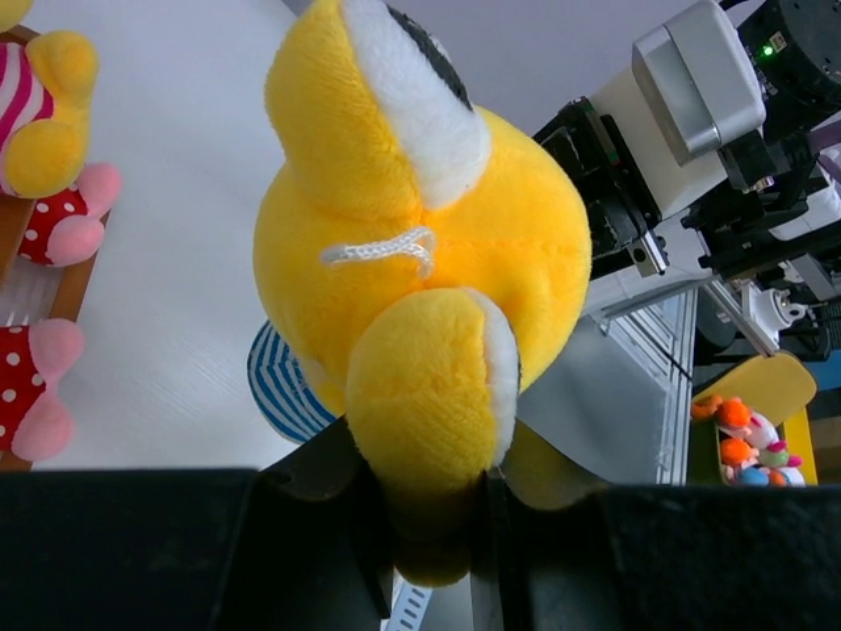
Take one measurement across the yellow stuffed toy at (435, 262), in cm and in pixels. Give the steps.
Physical size ~ 6.6 cm
Opposite edges: (287, 341), (574, 190)
Size in the image = sqrt((574 - 287)**2 + (341 - 190)**2) = 324 px
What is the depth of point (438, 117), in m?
0.084
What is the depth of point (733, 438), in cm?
156.0
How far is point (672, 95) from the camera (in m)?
0.193
